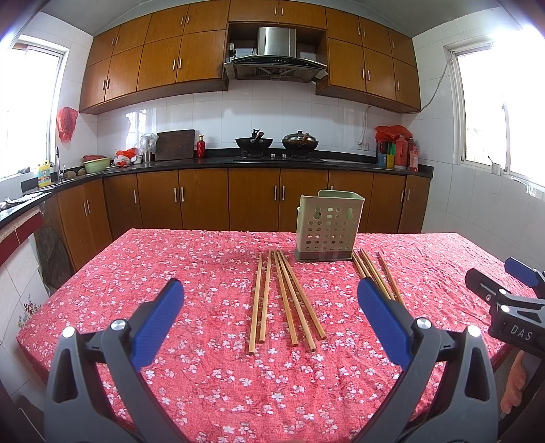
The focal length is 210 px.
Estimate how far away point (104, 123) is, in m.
1.64
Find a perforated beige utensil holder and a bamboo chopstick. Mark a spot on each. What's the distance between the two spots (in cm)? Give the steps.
Perforated beige utensil holder: pixel (328, 219), depth ≈ 40.5 cm
Bamboo chopstick: pixel (279, 271), depth ≈ 39.1 cm
Gap across the image ≈ 13.9 cm
Depth gap = 40.5 − 39.1 = 1.4 cm
Total distance = √(gap across the image² + depth gap²) = √(13.9² + 1.4²) = 14.0 cm
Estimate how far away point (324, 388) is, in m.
0.17
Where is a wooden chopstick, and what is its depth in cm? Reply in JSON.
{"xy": [322, 334], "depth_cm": 24.1}
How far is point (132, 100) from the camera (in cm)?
147.8
